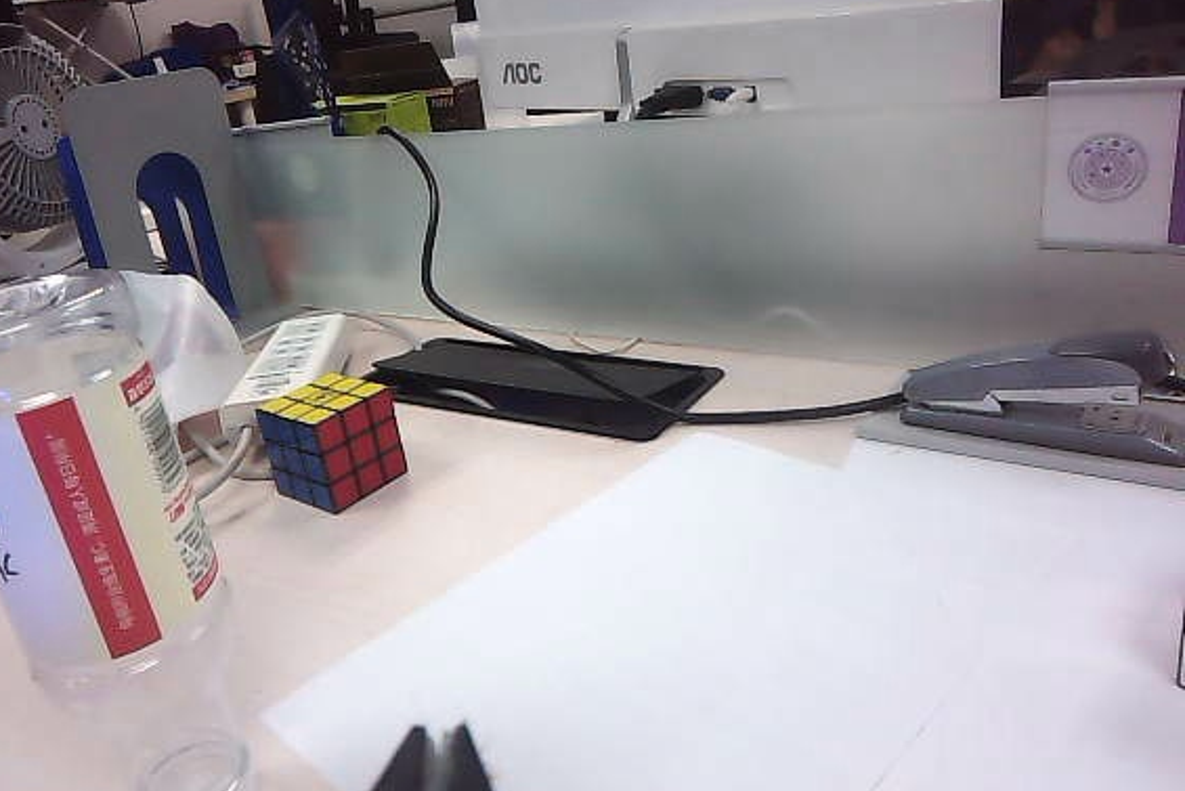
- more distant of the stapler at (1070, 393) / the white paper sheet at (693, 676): stapler
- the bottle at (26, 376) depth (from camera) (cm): 26.2
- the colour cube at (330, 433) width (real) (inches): 3.1
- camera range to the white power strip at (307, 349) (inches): 27.8
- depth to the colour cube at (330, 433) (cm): 53.6
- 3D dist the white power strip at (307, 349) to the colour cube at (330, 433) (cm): 18.4
